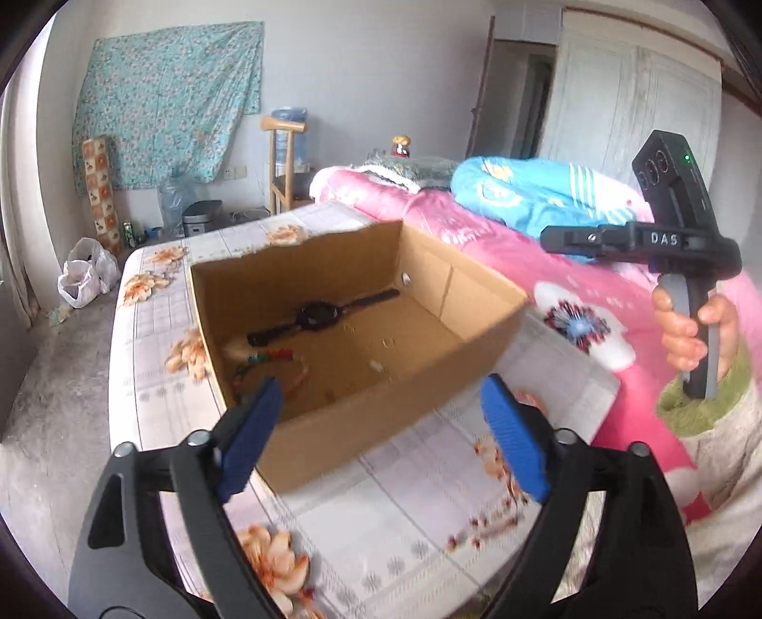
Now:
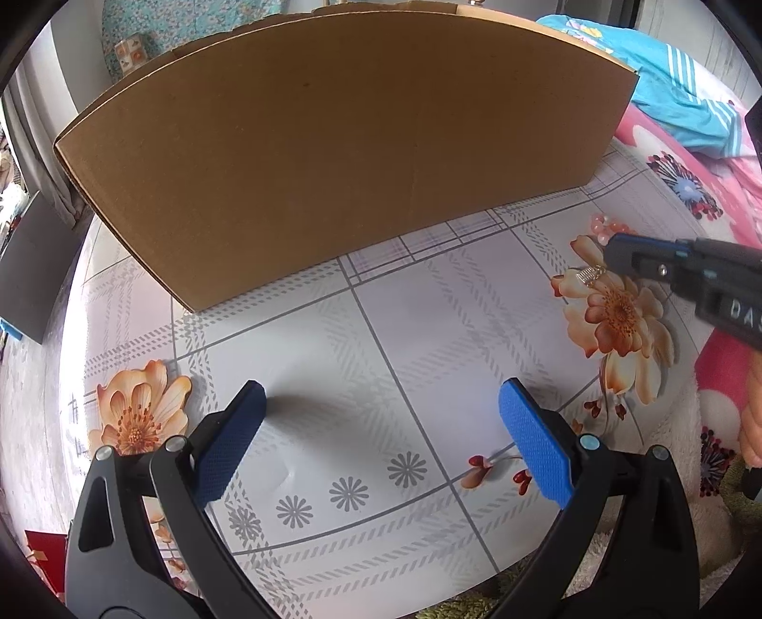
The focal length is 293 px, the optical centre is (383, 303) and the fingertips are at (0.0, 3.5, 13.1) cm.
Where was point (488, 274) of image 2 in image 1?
[439, 454]
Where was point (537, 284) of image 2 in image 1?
[466, 451]
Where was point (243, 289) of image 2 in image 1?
[308, 481]
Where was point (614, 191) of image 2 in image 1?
[516, 362]
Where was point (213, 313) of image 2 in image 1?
[289, 494]
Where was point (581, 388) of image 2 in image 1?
[498, 497]
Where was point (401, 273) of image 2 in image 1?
[395, 464]
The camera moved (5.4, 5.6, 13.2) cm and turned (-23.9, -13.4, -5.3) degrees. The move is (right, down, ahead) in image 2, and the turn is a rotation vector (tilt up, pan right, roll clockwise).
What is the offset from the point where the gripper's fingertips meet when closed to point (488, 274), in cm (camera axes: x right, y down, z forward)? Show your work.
Same point in image 1: (439, 454)
Lens distortion: too large to triangulate
Estimated depth: about 14.5 cm
Right of the camera: about 5.4 cm
Down from the camera: about -1.5 cm
From the fingertips = (right, down, depth) - fingertips = (5.4, -1.5, 14.5) - (0.0, 3.5, 13.1) = (5.4, -5.0, 1.4) cm
Between the fingers? no
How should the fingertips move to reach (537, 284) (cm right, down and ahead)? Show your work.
Same point in image 1: (466, 451)
Lens distortion: too large to triangulate
Estimated depth: about 14.2 cm
Right of the camera: about 8.3 cm
Down from the camera: about -1.0 cm
From the fingertips = (right, down, depth) - fingertips = (8.3, -1.0, 14.2) - (0.0, 3.5, 13.1) = (8.3, -4.5, 1.1) cm
Between the fingers? no
